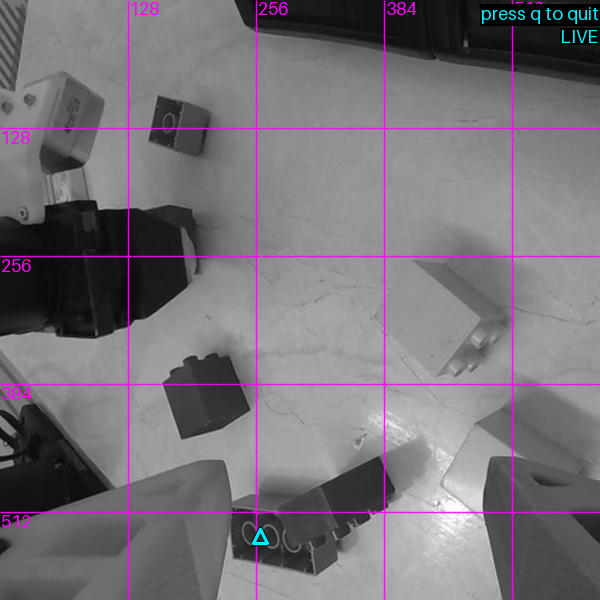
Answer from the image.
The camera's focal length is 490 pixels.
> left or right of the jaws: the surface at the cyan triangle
In the photo, the surface at the cyan triangle is found to the left of the gripper.
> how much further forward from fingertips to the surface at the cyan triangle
The forward distance from the fingertips along the gripper's pointing direction to the surface at the cyan triangle is 11.8cm.
